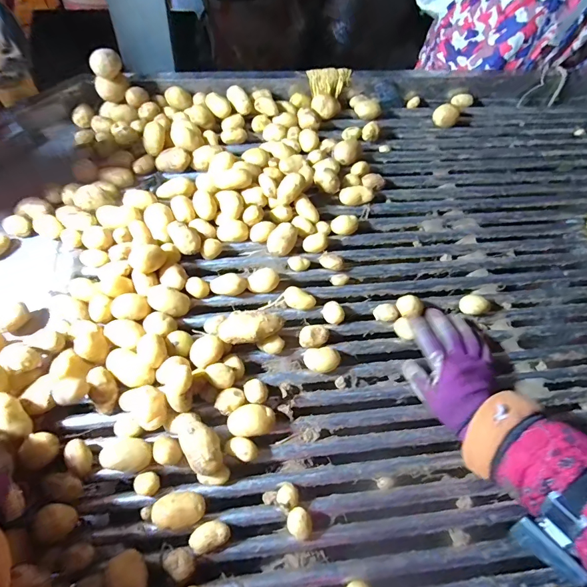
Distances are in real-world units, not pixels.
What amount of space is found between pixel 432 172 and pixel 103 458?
0.686 m

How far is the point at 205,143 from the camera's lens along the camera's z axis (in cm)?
68.0

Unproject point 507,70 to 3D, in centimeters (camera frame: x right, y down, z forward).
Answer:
(43.6, -45.4, 78.3)

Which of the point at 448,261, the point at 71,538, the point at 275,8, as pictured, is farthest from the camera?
the point at 275,8

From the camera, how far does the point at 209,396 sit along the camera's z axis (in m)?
0.483

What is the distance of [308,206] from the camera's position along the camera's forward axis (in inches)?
24.10

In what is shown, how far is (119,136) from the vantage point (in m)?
0.648

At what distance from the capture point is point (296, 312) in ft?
1.807

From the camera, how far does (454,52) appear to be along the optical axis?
2.673ft

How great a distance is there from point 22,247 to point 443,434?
649mm

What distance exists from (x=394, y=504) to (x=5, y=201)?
2.627 ft

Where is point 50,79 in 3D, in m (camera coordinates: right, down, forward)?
(-0.599, -0.529, 0.950)

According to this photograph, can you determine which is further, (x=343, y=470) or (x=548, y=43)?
(x=548, y=43)

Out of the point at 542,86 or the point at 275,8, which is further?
the point at 275,8

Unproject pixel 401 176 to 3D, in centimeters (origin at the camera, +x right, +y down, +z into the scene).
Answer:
(20.0, -21.7, 71.0)

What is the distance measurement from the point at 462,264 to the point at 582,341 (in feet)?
0.641

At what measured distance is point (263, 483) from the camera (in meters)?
0.444

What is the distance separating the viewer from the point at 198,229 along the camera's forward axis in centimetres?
58.3

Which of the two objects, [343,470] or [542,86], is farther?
[542,86]

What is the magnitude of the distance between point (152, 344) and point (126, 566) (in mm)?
229

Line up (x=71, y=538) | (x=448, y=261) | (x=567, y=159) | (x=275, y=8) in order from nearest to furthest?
1. (x=71, y=538)
2. (x=448, y=261)
3. (x=567, y=159)
4. (x=275, y=8)

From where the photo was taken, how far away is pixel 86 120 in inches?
26.68

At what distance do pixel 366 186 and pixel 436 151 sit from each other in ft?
0.655
